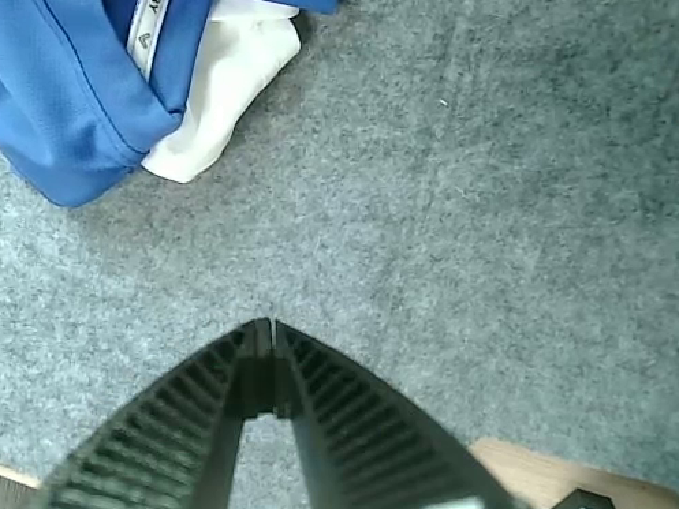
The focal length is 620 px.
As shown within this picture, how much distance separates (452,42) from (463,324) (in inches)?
4.38

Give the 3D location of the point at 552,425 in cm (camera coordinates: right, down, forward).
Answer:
(8.4, 6.7, 25.2)

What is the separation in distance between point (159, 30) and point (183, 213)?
81 mm

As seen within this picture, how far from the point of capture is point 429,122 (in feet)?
0.799

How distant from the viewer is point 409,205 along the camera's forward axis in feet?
0.821

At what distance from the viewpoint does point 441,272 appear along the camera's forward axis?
252mm

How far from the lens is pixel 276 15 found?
227mm

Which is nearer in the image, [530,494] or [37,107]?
[37,107]

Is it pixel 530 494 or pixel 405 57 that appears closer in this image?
pixel 405 57

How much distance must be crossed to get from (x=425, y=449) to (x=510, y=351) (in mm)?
169

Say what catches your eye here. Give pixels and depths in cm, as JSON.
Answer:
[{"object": "slick blue shirt", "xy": [52, 53], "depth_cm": 21.1}, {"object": "white shirt", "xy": [222, 81], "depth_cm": 22.8}]

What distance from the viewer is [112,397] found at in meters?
0.287

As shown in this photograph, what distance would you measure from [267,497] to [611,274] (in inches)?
6.93

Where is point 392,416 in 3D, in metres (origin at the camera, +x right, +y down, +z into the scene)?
(0.008, 0.026, 0.101)

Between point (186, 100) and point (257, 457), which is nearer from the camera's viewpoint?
point (186, 100)

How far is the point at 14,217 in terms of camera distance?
0.279 metres

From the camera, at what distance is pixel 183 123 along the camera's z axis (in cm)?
22.7

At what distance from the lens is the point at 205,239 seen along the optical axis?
0.874ft
